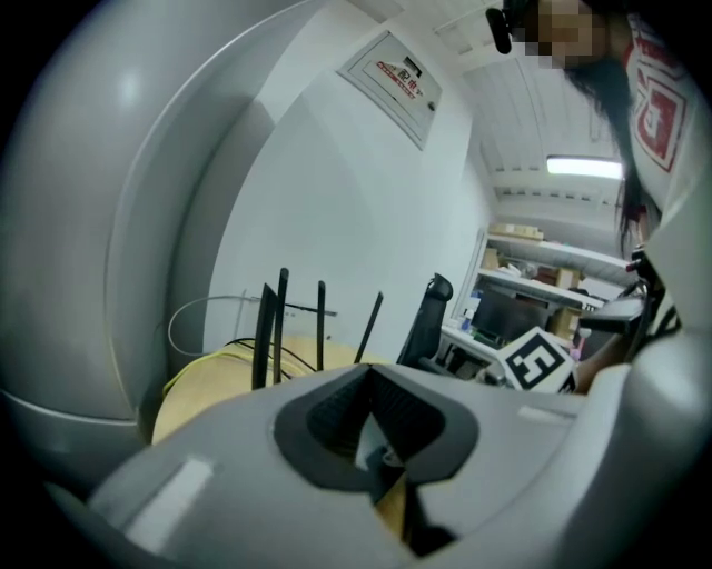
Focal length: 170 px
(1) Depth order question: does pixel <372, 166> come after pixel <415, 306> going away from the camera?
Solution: No
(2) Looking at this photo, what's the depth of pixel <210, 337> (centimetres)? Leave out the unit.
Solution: 36.1
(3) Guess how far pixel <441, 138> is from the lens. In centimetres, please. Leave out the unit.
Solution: 64.9
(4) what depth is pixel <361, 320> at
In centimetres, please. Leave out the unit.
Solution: 65.0
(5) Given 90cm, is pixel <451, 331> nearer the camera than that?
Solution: No
